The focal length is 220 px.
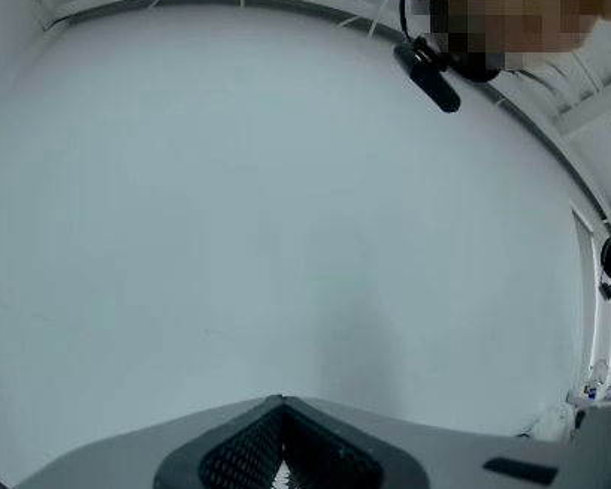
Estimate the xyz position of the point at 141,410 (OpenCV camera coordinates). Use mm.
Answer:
(-414, 410, 384)

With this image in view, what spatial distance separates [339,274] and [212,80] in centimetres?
84.7

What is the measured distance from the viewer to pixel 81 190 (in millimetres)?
507

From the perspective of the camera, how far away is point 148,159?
589mm

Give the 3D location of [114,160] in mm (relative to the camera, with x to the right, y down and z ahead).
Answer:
(-587, -290, 561)

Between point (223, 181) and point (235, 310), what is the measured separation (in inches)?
14.37

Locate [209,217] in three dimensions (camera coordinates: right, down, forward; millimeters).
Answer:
(-256, -78, 580)

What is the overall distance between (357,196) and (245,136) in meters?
0.399

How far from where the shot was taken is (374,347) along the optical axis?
0.577m

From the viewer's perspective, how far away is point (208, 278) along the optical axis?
53.2 centimetres

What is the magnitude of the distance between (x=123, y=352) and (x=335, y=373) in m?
0.562

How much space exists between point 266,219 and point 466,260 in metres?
0.727

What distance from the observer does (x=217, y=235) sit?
0.571m

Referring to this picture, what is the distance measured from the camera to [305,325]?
1.817 ft

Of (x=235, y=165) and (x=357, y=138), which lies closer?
(x=235, y=165)

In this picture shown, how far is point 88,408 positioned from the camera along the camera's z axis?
33.7 centimetres

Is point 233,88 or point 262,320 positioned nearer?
point 262,320

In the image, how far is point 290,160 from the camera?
69.4 centimetres

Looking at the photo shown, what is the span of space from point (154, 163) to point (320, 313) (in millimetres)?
655

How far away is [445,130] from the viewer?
967 mm

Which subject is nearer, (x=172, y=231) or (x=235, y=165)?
(x=172, y=231)
